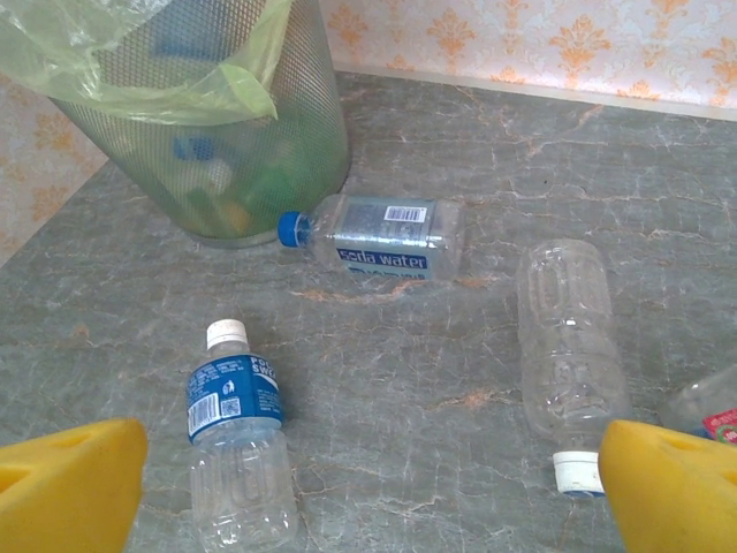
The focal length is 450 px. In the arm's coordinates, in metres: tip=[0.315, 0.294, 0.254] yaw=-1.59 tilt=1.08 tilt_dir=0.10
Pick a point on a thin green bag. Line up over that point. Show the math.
Thin green bag: at (172, 70)
Where the gripper would land: (455, 538)
Offset right in the picture ≈ -0.128 m
Offset up in the picture ≈ 0.227 m
Picture right, in the arm's axes = (cos(yaw), sin(yaw)) = (cos(-1.59), sin(-1.59)) = (-0.019, -1.000)
Picture up, in the arm's axes = (-sin(yaw), cos(yaw)) = (1.000, -0.019)
Move = offset right × picture right + offset up × picture up = -0.128 × (-0.019, -1.000) + 0.227 × (1.000, -0.019) = (0.229, 0.124) m
New position = tip + move = (0.315, 0.294) + (0.229, 0.124) = (0.544, 0.418) m
Length of the move = √(0.229² + 0.124²) = 0.260 m
Lined up before the move (within 0.02 m)? 0.260 ≥ 0.02, so no
